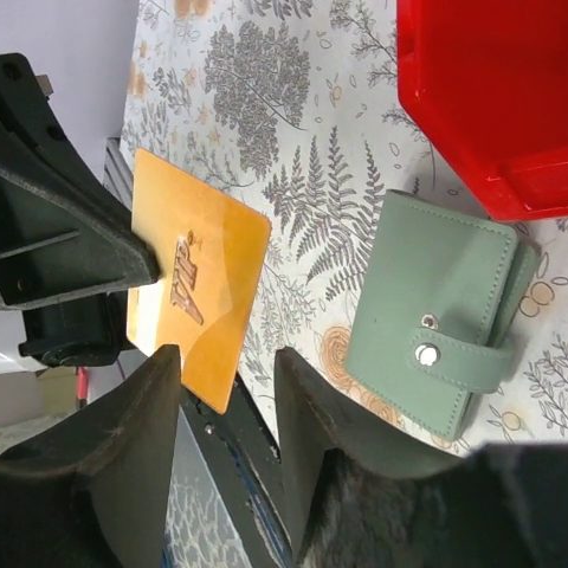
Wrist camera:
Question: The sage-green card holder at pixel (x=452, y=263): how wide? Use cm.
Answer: Around 7.6 centimeters

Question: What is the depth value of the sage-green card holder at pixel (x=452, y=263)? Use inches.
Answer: Around 8.8 inches

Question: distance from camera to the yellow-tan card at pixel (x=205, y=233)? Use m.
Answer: Around 0.153 meters

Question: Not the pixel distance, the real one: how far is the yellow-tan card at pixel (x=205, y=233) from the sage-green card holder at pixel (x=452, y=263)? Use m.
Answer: Around 0.126 meters

